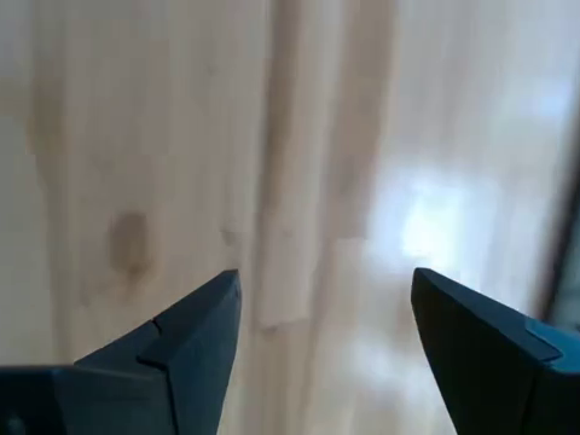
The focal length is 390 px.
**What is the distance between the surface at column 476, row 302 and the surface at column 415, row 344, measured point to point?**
27.9 centimeters

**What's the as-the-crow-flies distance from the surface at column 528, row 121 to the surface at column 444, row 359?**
33.8 centimeters

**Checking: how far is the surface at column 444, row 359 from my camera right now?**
8.8 centimeters

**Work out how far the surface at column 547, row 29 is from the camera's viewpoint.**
33.0 centimeters

